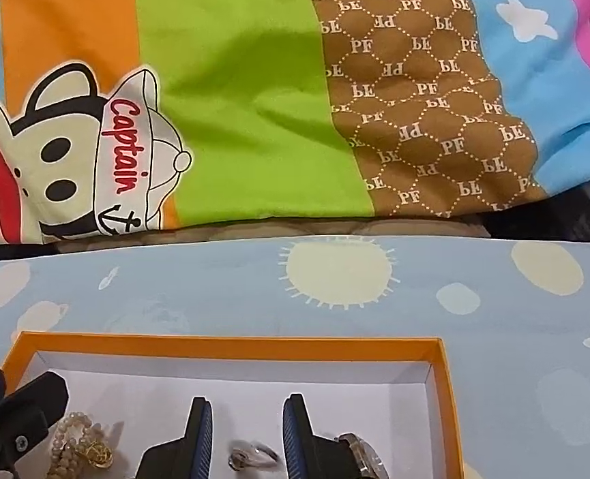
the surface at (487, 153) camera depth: 281 millimeters.
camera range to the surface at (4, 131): 296 millimeters.
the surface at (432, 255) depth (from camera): 251 millimeters.
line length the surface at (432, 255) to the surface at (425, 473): 138 millimeters.
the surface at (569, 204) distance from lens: 293 millimeters.
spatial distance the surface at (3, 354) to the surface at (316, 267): 204 millimeters.
